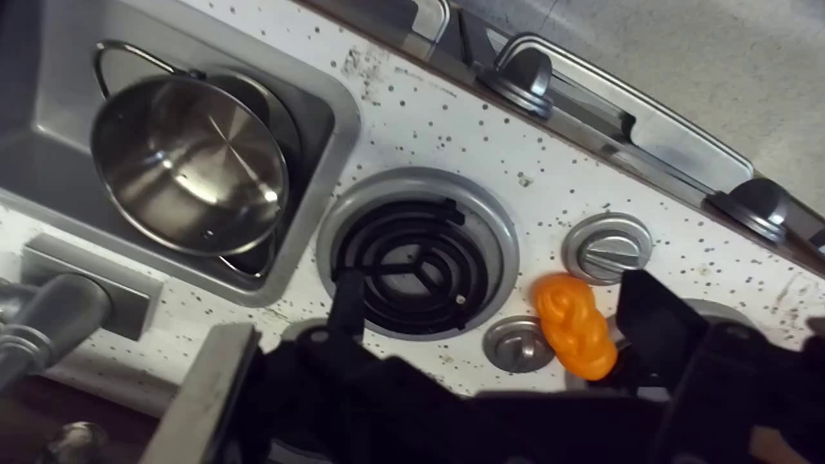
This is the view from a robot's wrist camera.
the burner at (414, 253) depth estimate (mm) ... 316
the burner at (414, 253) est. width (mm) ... 103
